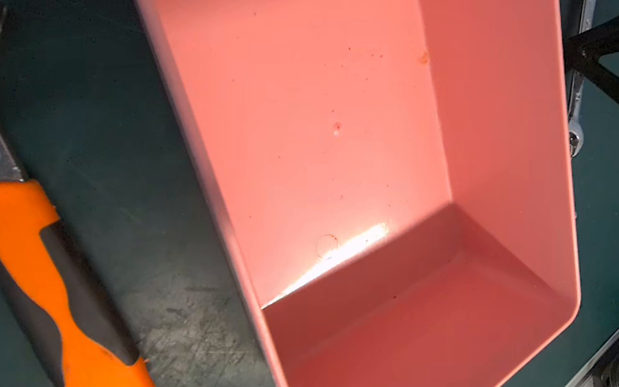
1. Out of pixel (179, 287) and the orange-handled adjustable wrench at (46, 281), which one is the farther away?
Farther: pixel (179, 287)
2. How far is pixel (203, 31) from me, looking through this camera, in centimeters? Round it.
That's 19 cm.
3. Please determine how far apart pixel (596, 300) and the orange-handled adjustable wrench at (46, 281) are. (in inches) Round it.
Estimated: 16 in.
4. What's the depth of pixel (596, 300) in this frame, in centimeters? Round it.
36 cm.
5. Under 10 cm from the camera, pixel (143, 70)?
nope
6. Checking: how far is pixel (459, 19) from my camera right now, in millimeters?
It's about 205 mm away.
